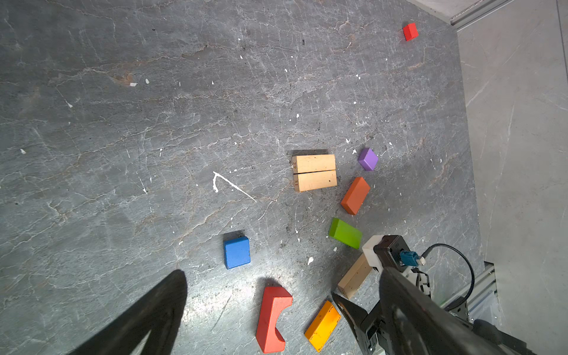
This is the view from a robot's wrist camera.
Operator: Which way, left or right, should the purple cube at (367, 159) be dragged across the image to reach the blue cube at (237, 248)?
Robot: left
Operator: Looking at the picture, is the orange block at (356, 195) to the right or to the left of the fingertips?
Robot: right
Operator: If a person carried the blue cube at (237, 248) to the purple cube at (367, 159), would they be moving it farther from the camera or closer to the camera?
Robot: farther
